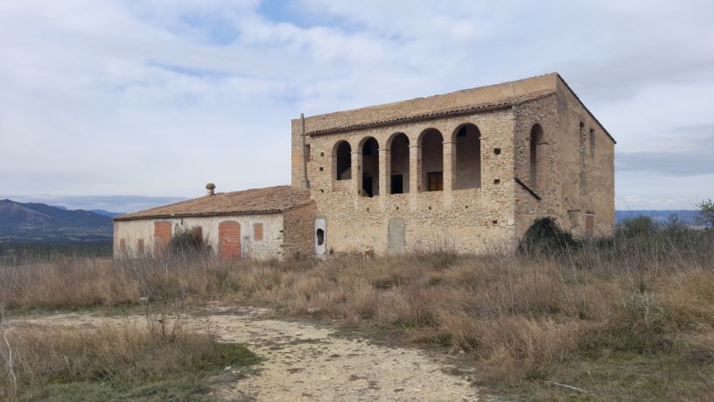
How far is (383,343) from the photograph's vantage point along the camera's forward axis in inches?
291

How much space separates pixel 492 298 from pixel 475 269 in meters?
3.17

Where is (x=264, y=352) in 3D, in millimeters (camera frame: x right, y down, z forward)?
(-1326, 2174, 6996)

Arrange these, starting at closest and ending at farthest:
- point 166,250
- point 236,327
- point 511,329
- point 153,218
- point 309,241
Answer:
point 511,329
point 236,327
point 166,250
point 309,241
point 153,218

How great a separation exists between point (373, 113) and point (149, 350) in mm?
17924

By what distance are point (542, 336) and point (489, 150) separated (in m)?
11.2

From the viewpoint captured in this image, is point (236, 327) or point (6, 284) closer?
point (236, 327)

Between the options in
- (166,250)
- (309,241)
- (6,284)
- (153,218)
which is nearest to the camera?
(6,284)

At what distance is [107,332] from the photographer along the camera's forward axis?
263 inches

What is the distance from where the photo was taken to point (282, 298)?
36.8 feet

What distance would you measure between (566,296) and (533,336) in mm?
1992

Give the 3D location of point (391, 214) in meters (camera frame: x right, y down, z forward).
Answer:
(1.33, 0.51, 18.81)

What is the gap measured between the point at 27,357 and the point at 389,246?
1384 cm

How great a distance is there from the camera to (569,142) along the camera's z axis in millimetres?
19156

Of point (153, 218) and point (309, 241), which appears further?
point (153, 218)

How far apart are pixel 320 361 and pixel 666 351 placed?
4.24 m

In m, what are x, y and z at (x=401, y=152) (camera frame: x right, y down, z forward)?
(2.00, -2.17, 22.02)

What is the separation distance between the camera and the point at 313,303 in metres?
10.2

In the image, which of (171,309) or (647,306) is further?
(171,309)

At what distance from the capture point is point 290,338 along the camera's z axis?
25.7 feet

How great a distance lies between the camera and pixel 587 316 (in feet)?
23.1

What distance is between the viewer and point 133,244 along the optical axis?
27.0 metres

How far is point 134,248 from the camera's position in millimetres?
26594
